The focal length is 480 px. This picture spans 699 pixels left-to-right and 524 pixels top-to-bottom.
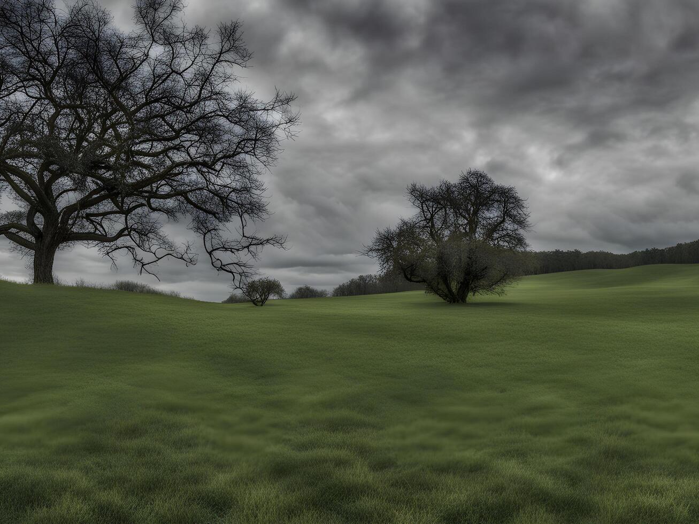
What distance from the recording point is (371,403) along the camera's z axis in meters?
9.11

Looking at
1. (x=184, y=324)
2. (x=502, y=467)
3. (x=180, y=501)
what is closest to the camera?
(x=180, y=501)

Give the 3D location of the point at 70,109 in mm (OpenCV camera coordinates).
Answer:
(-15850, -8647, 26885)

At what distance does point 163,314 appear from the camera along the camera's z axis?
1845 centimetres

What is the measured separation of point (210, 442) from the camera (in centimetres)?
723

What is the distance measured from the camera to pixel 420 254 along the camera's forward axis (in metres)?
31.0

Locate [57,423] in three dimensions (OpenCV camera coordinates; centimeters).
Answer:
(-469, 260, 759)

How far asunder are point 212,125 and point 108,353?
1764 centimetres

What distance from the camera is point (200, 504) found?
211 inches

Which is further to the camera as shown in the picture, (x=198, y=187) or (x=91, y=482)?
(x=198, y=187)

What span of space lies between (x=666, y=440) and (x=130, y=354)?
1170 centimetres

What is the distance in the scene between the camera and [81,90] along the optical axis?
25.3 metres

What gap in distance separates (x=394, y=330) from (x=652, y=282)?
172ft

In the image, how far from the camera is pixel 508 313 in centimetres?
2375

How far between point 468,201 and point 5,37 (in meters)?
37.2

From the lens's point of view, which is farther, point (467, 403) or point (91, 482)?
point (467, 403)

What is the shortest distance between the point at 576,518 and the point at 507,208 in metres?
43.6

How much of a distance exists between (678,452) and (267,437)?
243 inches

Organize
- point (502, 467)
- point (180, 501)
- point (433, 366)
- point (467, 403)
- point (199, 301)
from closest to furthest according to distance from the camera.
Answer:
point (180, 501) < point (502, 467) < point (467, 403) < point (433, 366) < point (199, 301)

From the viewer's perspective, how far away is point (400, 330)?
17.4 metres

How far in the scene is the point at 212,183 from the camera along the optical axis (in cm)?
2753

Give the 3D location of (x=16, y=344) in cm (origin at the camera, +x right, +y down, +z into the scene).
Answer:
(-907, 224, 1284)

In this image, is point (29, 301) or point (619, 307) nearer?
point (29, 301)
